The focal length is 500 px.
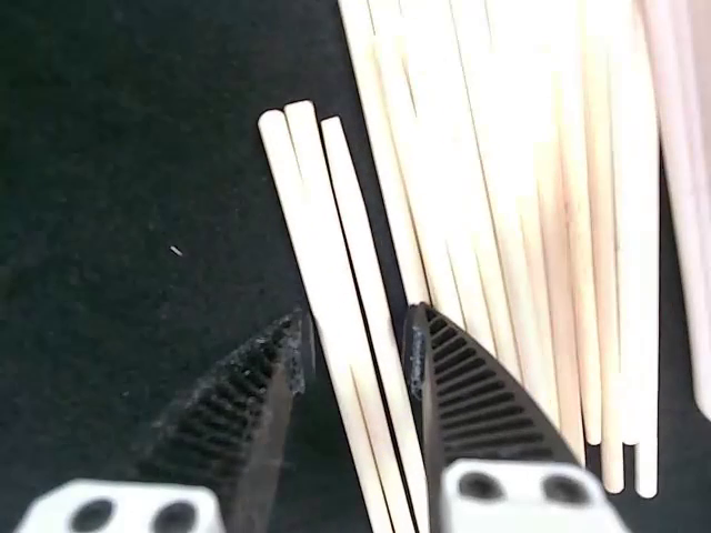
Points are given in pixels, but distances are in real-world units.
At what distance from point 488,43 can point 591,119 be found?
2.9 cm

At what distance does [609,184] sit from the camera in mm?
118

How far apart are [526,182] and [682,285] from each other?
54 mm

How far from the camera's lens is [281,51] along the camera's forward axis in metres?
0.100

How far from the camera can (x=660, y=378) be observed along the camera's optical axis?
0.461 ft

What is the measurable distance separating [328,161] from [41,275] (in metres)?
0.069

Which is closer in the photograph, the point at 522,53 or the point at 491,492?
the point at 491,492

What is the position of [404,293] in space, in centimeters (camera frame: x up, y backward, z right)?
(-0.8, -12.4, 1.4)

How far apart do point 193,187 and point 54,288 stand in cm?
4.0

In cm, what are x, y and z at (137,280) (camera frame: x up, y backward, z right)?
(-0.5, -11.6, -4.9)

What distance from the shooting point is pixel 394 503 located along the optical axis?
14.7cm

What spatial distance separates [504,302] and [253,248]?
2.46 inches

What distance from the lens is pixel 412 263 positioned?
121 mm

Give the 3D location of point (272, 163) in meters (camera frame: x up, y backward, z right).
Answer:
(0.021, -0.109, -0.017)

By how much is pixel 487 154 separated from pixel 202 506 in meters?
0.088

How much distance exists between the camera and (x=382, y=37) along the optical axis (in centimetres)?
10.1

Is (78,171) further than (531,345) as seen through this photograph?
No

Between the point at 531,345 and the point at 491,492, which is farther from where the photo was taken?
the point at 531,345

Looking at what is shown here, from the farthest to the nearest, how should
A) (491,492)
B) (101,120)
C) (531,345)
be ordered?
(531,345)
(101,120)
(491,492)

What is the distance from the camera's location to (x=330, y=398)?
13.3cm

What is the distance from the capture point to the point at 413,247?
119 mm

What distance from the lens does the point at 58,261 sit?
112mm

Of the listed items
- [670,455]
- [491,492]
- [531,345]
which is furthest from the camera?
[670,455]
